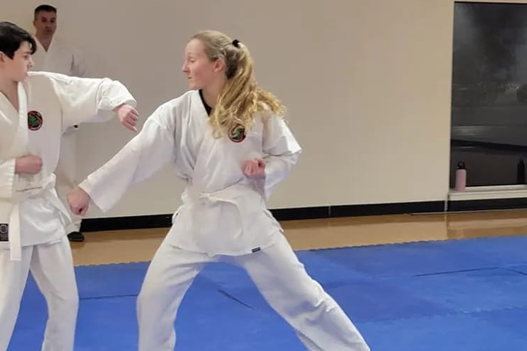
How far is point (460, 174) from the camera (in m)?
8.359
